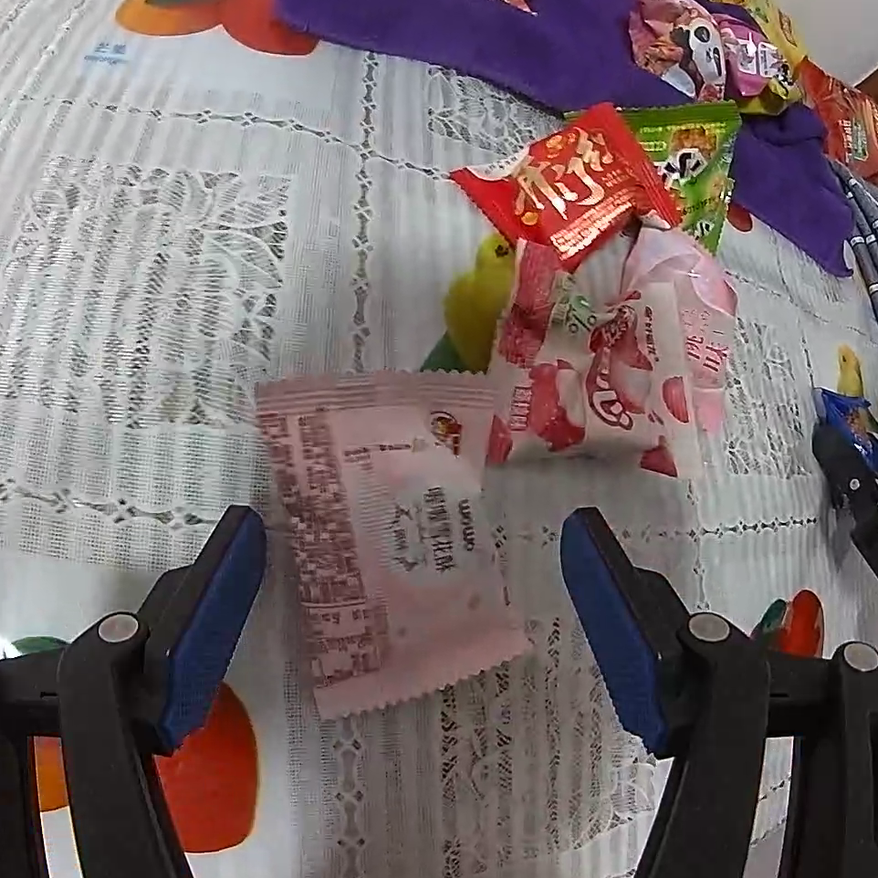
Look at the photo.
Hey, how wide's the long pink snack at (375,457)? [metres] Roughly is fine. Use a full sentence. Width-wise, the long pink snack at (375,457) comes in at 0.04 m.
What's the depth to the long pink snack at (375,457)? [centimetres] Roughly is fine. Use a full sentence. Along the camera's viewing axis, the long pink snack at (375,457) is 12 cm out.
